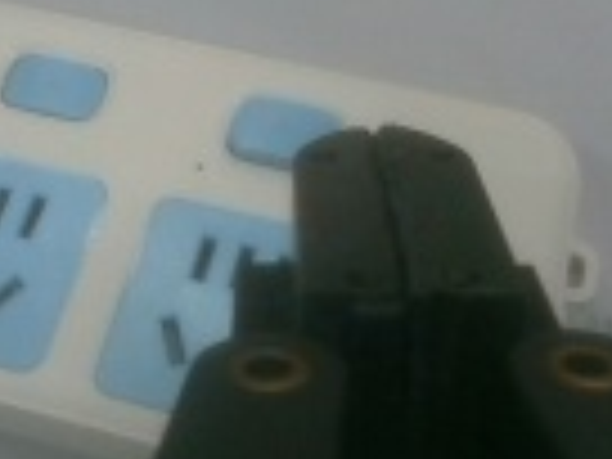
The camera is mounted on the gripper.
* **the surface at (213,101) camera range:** 172 millimetres
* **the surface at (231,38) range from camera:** 213 millimetres
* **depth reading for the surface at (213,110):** 171 millimetres
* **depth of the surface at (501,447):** 78 millimetres
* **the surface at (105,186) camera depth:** 164 millimetres
